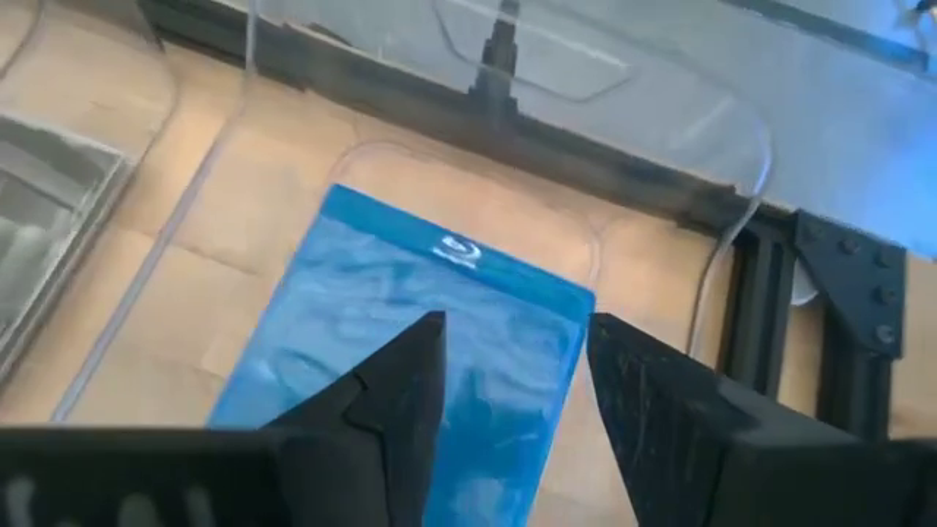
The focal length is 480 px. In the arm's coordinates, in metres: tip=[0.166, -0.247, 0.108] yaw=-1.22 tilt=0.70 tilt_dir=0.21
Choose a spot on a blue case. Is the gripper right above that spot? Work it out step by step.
Blue case: pixel (410, 308)
Where the gripper would land: (466, 385)
Error right in the picture ≈ -0.025 m
Error up in the picture ≈ 0.030 m
Picture right, in the arm's axes = (cos(yaw), sin(yaw)) = (cos(-1.22), sin(-1.22)) = (0.344, -0.939)
Picture up, in the arm's axes = (-sin(yaw), cos(yaw)) = (0.939, 0.344)
Move = error right × picture right + error up × picture up = -0.025 × (0.344, -0.939) + 0.030 × (0.939, 0.344) = (0.020, 0.034) m
Target = tip + move = (0.166, -0.247) + (0.020, 0.034) = (0.186, -0.213) m
Length of the move = √(0.020² + 0.034²) = 0.039 m
Lined up (within 0.02 m)? 0.039 ≥ 0.02, so no
